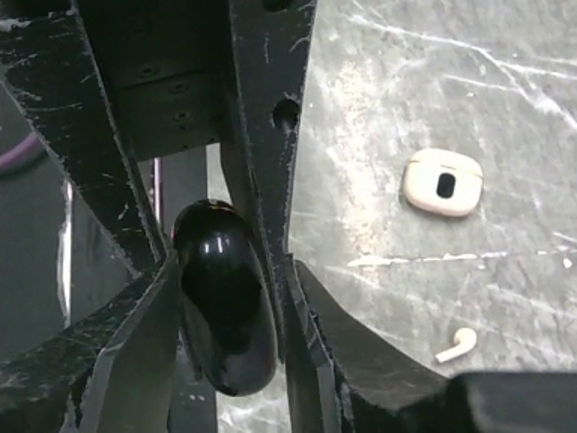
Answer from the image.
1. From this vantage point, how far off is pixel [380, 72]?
46.5 centimeters
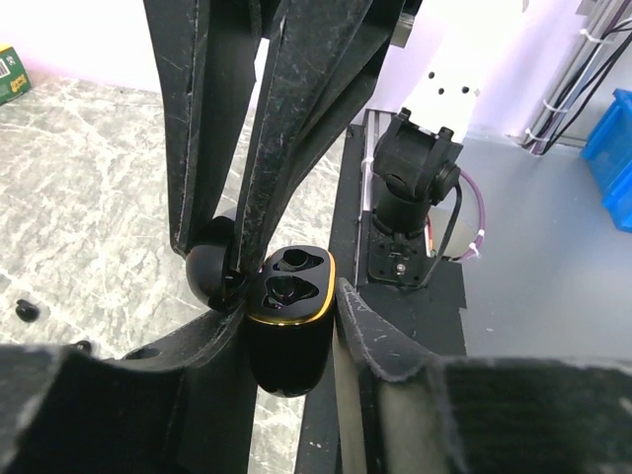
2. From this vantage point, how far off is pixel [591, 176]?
63.2 centimeters
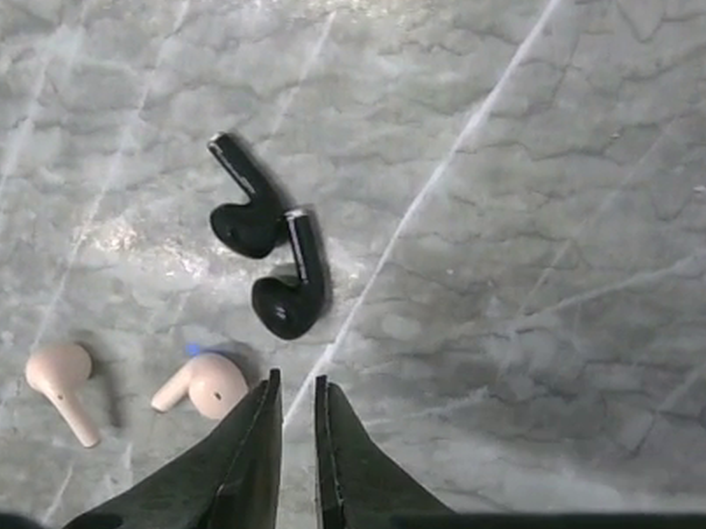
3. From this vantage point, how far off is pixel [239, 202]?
17.7 centimeters
